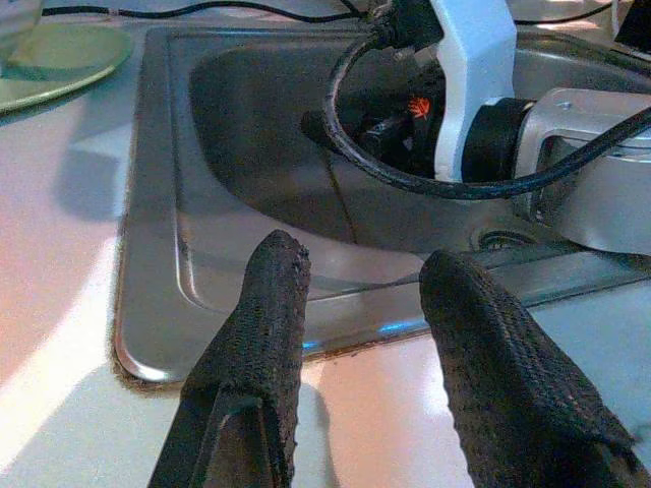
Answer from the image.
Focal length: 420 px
Relative to the camera, the spot at 212,196 sits at a depth of eighteen centimetres.
The depth of the spot at 75,31 is thirty-two centimetres.
Straight-line distance, the spot at 542,367 to the spot at 75,31: thirty-nine centimetres.
